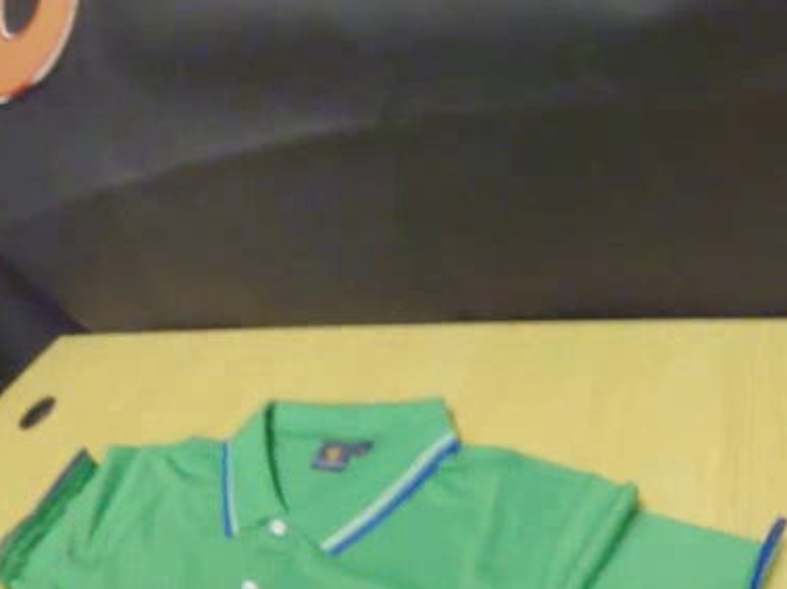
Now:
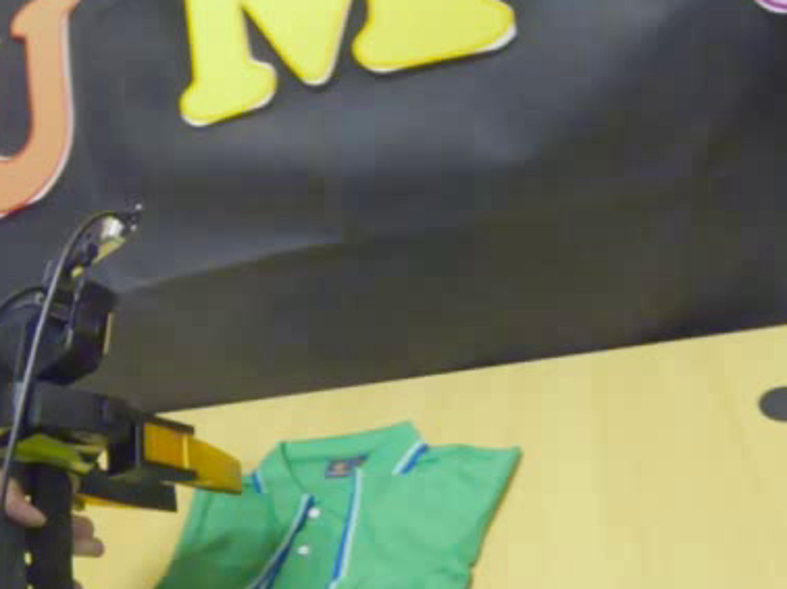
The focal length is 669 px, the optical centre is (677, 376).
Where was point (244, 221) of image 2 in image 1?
[254, 98]
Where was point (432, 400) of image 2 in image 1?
[483, 367]
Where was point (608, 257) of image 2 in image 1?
[779, 184]
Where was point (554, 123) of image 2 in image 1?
out of view
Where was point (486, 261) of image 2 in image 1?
[588, 171]
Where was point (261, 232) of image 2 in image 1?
[274, 112]
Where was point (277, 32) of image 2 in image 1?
out of view
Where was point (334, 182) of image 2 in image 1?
[371, 42]
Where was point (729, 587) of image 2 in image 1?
out of view
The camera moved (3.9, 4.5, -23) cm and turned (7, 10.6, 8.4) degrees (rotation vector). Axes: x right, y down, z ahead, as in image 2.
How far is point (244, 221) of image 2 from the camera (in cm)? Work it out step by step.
In image 1: (254, 98)
Lens distortion: too large to triangulate
Depth ≈ 56.4 cm
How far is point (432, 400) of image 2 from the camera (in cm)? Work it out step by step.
In image 1: (483, 367)
Lens distortion: too large to triangulate
Depth ≈ 66.3 cm
